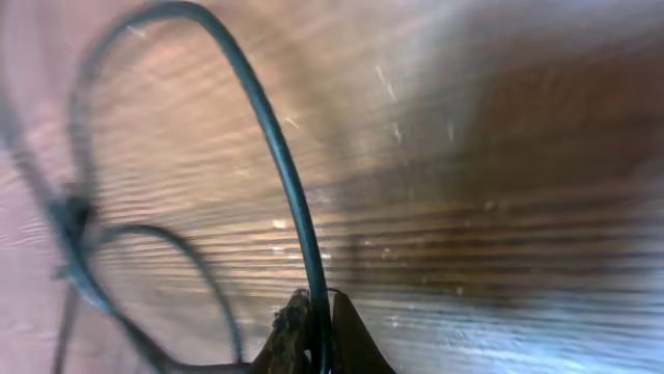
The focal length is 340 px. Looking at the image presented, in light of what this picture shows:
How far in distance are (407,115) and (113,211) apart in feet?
0.530

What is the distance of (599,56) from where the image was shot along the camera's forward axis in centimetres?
6.0

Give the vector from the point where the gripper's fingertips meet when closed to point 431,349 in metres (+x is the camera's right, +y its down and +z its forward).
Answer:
(0.030, 0.013, 0.003)

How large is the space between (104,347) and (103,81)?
0.672 ft

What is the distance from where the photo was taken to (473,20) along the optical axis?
68mm

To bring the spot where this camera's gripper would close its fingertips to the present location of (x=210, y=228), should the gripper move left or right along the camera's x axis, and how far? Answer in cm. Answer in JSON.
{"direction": "left", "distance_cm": 4.7}

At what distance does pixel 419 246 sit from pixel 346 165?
30 mm

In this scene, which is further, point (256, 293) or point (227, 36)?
point (256, 293)

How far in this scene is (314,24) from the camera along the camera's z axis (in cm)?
8.6

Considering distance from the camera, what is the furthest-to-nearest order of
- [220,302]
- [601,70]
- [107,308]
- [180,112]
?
[107,308], [220,302], [180,112], [601,70]

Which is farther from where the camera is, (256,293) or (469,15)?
(256,293)

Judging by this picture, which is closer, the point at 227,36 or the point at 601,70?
the point at 601,70

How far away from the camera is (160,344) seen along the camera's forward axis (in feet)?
0.633

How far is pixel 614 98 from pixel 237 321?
0.477 feet

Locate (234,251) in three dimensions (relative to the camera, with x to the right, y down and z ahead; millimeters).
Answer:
(-37, 26, 131)

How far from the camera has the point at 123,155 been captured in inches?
5.93

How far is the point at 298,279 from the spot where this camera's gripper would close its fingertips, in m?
0.025

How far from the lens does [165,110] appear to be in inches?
4.97

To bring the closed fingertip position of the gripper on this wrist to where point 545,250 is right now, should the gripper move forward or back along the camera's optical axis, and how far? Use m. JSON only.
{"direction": "back", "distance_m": 0.020}

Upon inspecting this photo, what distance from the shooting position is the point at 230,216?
12.6cm

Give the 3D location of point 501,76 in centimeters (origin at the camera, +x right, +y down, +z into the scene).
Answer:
(3.6, -2.2, 6.9)

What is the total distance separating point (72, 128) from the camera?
6.60 inches

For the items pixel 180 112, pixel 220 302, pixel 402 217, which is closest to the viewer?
pixel 402 217

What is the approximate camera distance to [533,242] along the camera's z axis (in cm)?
7.5

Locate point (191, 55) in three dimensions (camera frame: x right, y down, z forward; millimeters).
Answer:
(-46, -43, 111)

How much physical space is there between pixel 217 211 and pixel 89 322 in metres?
0.197
